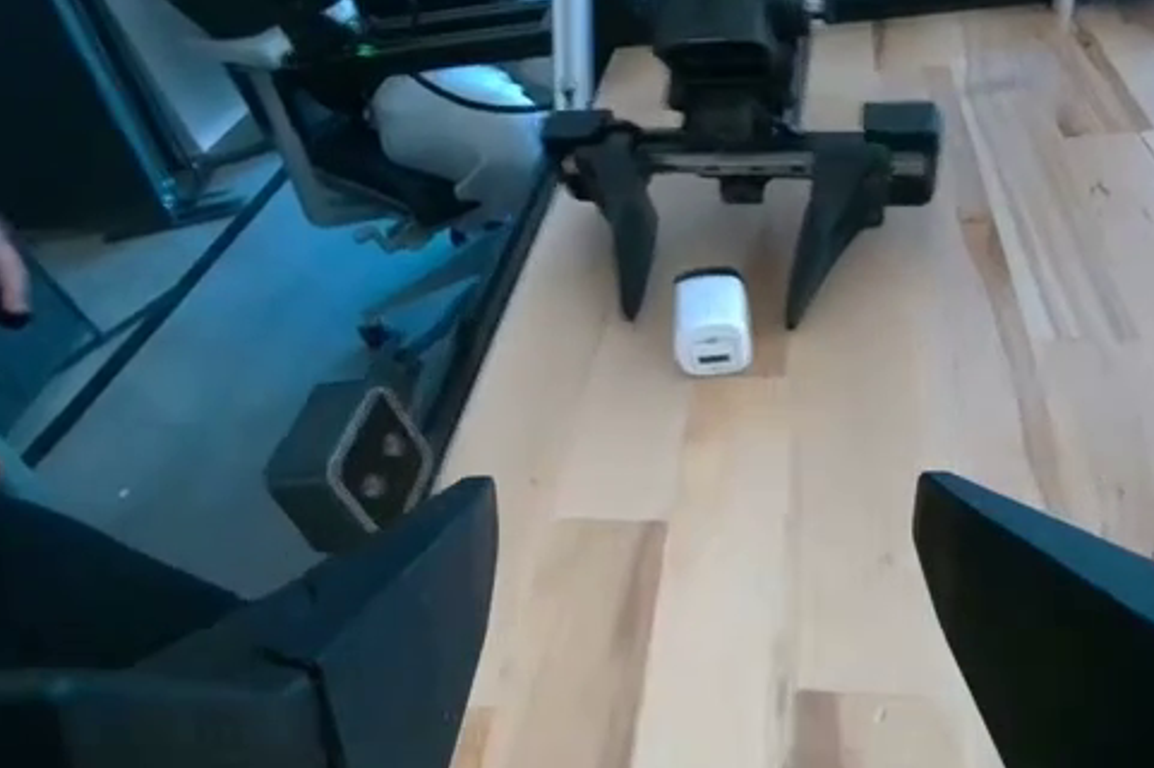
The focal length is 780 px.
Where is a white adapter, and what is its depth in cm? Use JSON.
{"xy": [711, 325], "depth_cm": 30.1}
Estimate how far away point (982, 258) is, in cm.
34.4
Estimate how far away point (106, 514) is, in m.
1.49
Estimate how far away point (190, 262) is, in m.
2.17
